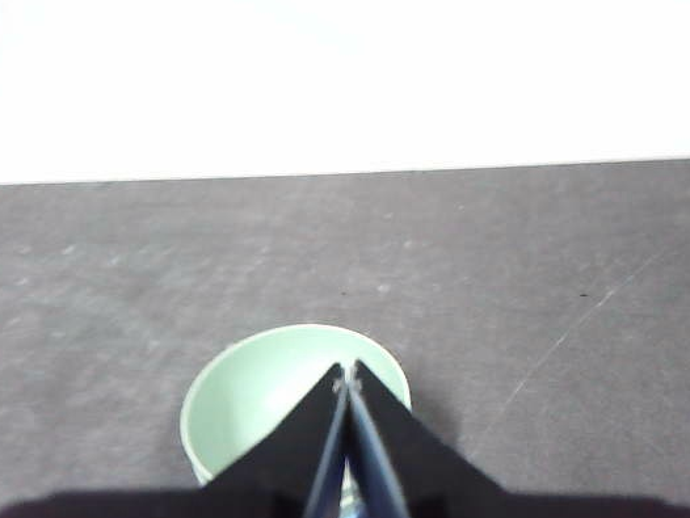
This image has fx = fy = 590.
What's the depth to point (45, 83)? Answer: 83.7 cm
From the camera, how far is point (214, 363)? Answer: 41.3 cm
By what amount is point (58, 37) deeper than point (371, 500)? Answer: 69.4 cm
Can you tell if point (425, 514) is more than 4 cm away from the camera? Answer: yes
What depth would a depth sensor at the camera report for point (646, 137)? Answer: 73.5 cm
